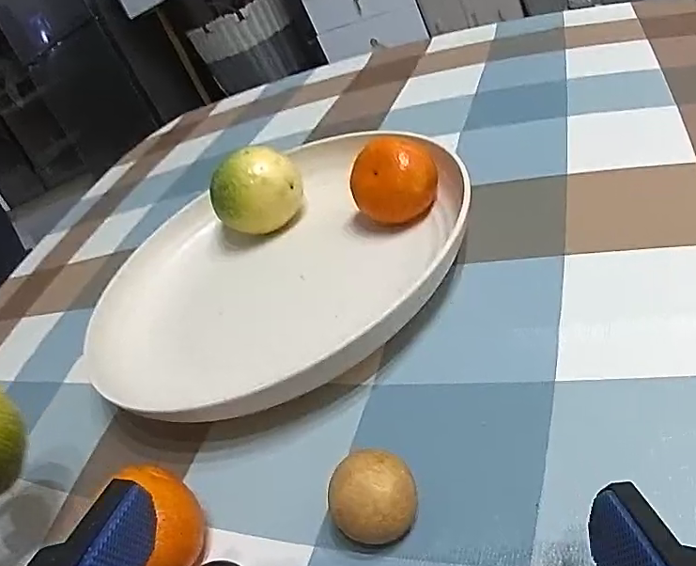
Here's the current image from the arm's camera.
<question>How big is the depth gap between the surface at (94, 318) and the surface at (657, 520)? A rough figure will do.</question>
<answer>19 cm</answer>
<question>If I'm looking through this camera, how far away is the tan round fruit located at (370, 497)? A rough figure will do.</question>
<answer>14 cm</answer>
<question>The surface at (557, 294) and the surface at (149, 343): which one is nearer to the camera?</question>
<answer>the surface at (557, 294)</answer>
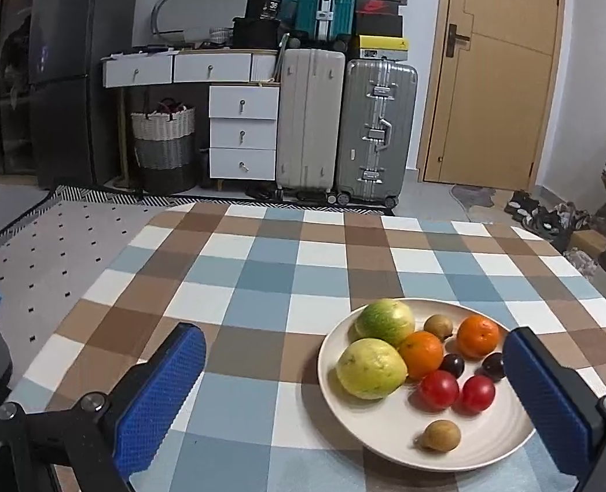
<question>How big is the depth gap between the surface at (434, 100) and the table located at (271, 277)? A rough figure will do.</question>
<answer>156 cm</answer>
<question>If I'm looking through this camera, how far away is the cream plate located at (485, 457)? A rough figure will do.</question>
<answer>20 cm</answer>
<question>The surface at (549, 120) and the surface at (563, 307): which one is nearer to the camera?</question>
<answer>the surface at (563, 307)</answer>
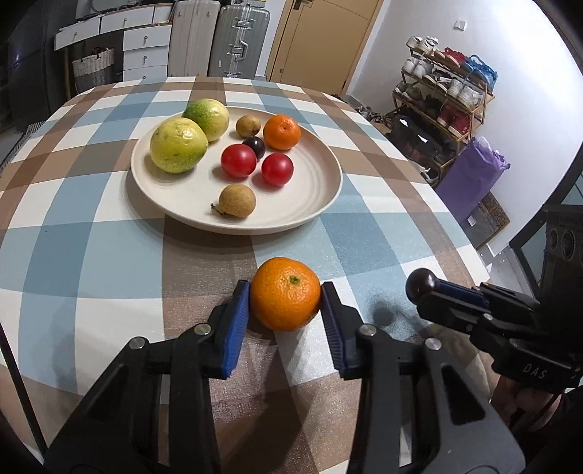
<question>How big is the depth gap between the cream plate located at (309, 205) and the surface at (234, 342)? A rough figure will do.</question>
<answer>11 cm</answer>
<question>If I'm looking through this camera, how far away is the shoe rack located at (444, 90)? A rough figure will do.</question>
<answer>91 cm</answer>
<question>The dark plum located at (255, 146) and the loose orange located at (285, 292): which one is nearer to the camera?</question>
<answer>the loose orange</answer>
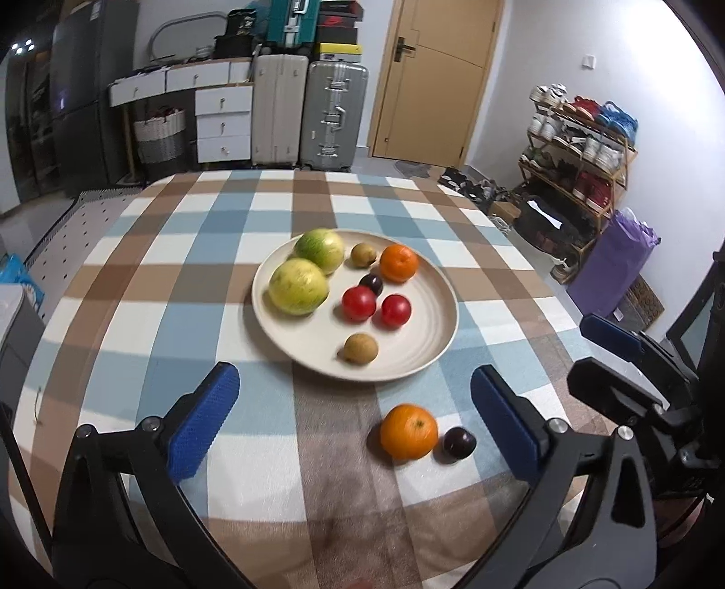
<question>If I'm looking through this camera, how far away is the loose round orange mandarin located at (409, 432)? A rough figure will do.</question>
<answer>16 cm</answer>
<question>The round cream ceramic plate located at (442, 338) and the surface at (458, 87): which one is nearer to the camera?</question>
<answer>the round cream ceramic plate located at (442, 338)</answer>
